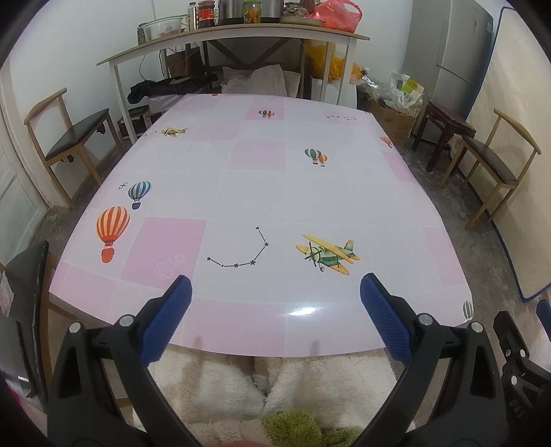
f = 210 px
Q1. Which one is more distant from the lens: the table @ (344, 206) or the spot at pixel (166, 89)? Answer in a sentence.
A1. Ranking the table @ (344, 206) and the spot at pixel (166, 89) by depth, the farther comes out as the spot at pixel (166, 89).

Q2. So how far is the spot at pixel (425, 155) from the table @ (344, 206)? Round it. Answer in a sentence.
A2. The distance from the spot at pixel (425, 155) to the table @ (344, 206) is 160 centimetres.

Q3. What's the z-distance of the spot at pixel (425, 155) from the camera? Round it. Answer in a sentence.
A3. In camera coordinates, the spot at pixel (425, 155) has a depth of 134 centimetres.

